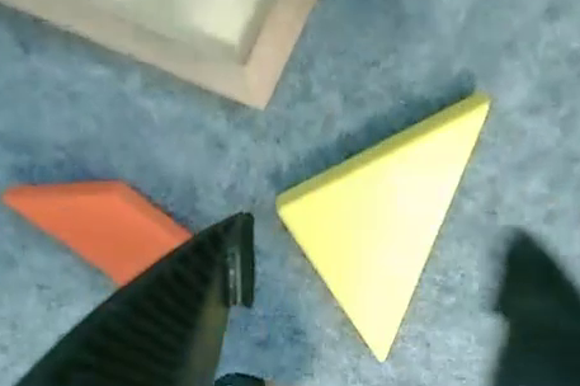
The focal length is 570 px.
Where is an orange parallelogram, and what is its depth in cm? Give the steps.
Position in the image: (98, 222)
Edges: (72, 249), (121, 181)
Size in the image = sqrt((121 - 72)^2 + (249 - 181)^2) = 84 px
True size: about 2.6 cm
Depth = focal length * true size / size in the image = 570 * 2.6 / 84 = 17.6 cm
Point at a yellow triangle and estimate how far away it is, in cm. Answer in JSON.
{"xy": [391, 207], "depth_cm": 16.7}
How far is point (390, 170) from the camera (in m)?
0.163
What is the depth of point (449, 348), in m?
0.195
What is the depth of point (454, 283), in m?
0.187
